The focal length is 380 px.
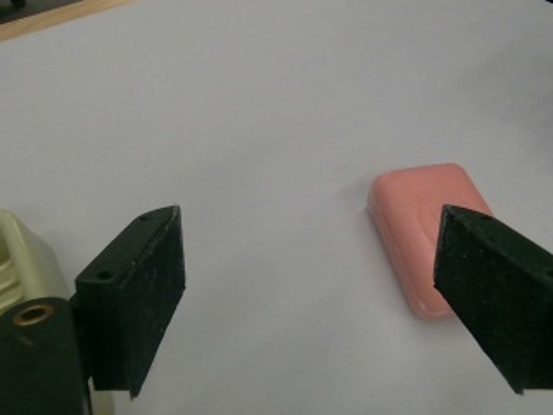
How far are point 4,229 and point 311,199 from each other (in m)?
0.155

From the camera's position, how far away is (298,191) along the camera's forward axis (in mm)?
225

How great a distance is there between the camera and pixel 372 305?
18.5 centimetres

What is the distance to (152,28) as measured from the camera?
324 millimetres

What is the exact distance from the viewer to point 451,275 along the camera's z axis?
3.66 inches

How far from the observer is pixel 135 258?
0.072m

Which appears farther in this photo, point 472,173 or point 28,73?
point 28,73

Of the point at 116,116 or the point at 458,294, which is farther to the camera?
the point at 116,116

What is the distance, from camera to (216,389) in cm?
16.1

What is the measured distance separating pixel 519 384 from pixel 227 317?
0.426 feet

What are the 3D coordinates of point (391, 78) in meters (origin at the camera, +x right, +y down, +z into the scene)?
(0.088, -0.099, 0.290)

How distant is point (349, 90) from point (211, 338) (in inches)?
7.92

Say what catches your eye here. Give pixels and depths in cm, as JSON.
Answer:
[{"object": "soap", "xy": [422, 234], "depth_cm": 17.7}]

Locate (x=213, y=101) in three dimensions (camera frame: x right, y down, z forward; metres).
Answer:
(-0.046, -0.077, 0.270)

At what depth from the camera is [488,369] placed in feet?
0.554

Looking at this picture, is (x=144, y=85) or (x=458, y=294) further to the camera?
(x=144, y=85)

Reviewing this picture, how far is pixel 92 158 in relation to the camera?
23.6cm

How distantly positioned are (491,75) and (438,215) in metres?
0.180
